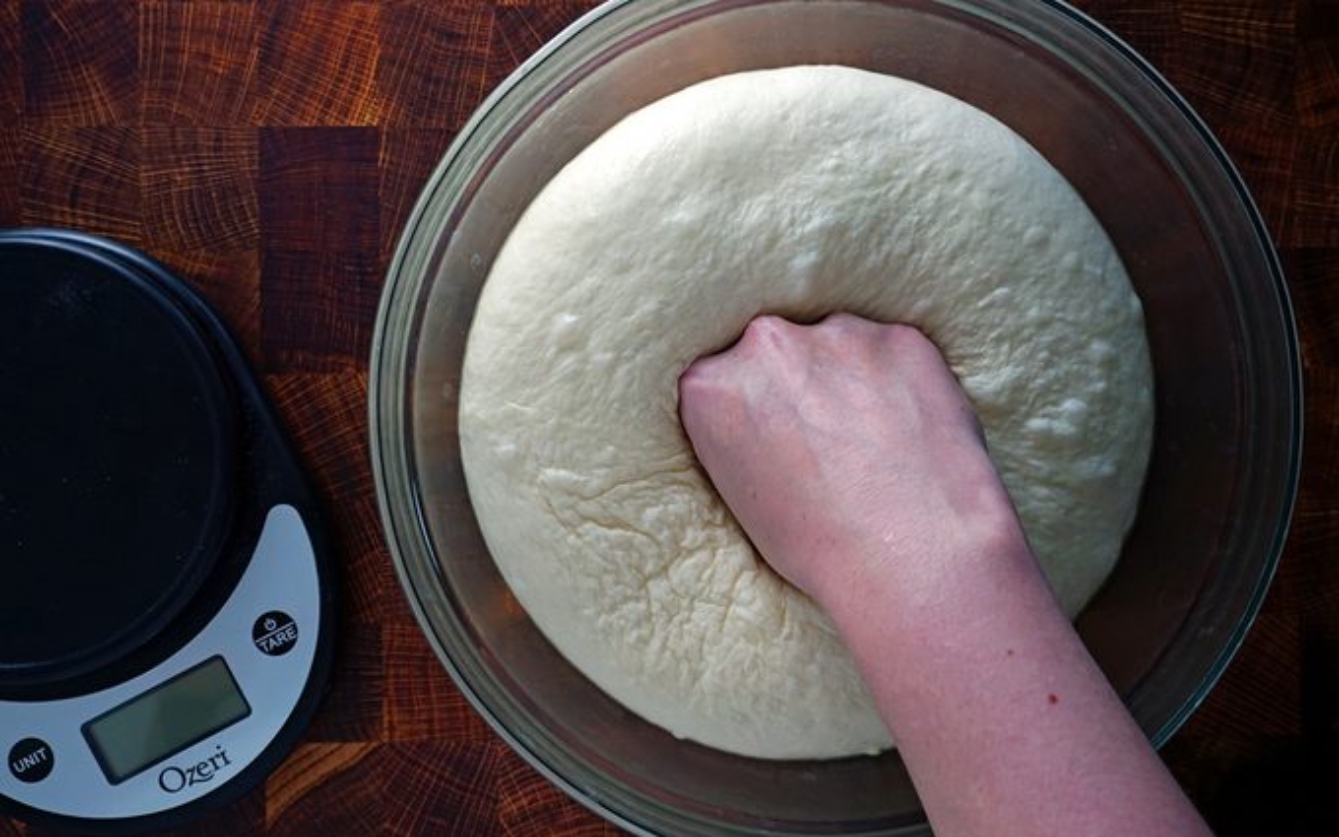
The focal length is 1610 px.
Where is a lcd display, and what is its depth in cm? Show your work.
Pixel: (166, 719)
Opposite edges: (95, 755), (235, 684)
Span in the image = sqrt((235 - 95)**2 + (755 - 684)**2) = 157 px
Real span ~ 5.0 cm
Depth = focal length * real span / span in the image = 1610 * 5.0 / 157 = 51.3 cm
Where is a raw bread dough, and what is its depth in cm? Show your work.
Pixel: (696, 286)
Opposite edges: (507, 576), (1056, 174)
Span in the image = sqrt((1056 - 507)**2 + (576 - 174)**2) = 680 px
Real span ~ 19.8 cm
Depth = focal length * real span / span in the image = 1610 * 19.8 / 680 = 46.9 cm
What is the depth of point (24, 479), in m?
0.49
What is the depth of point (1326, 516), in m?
0.53
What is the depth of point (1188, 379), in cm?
51.8
